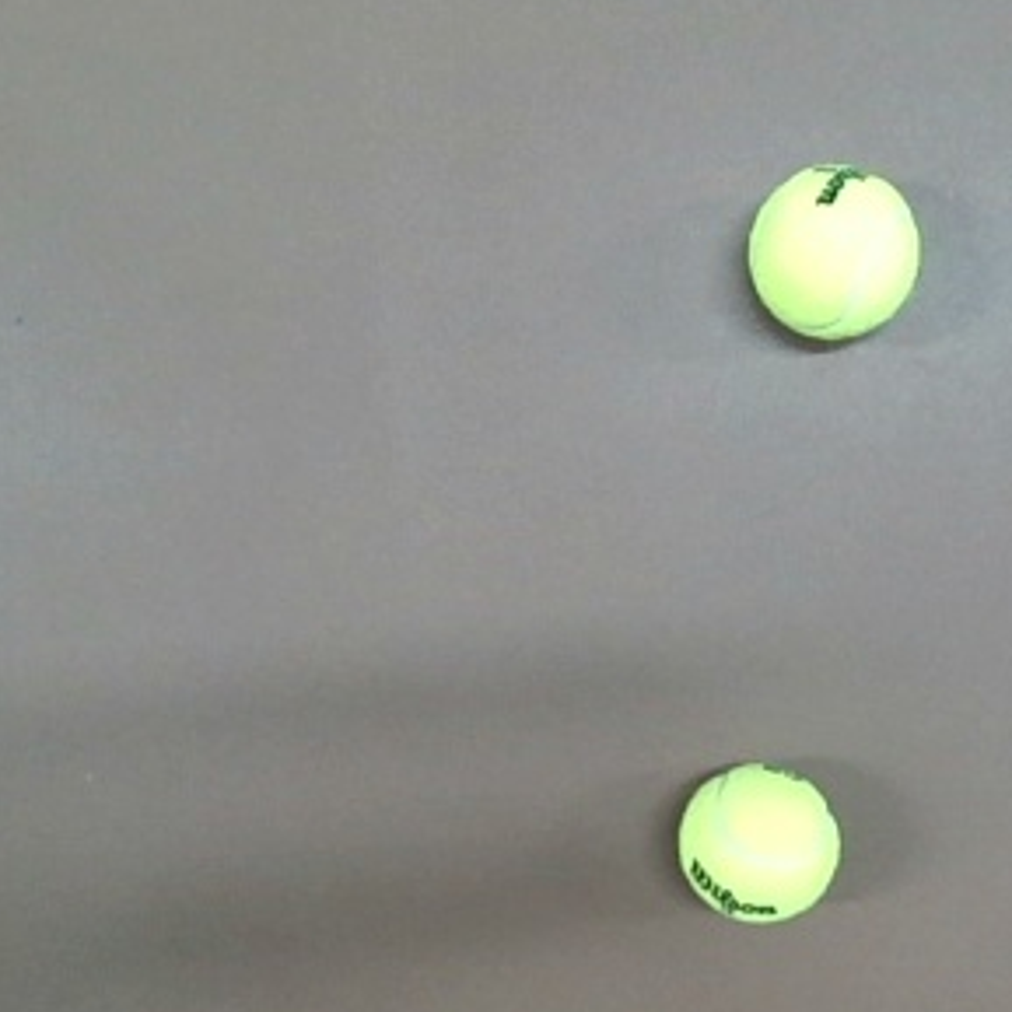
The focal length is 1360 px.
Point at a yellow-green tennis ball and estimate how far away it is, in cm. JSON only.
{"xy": [835, 232], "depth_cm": 52.4}
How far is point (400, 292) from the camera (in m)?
0.583
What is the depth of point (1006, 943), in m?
0.629
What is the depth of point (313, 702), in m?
0.616
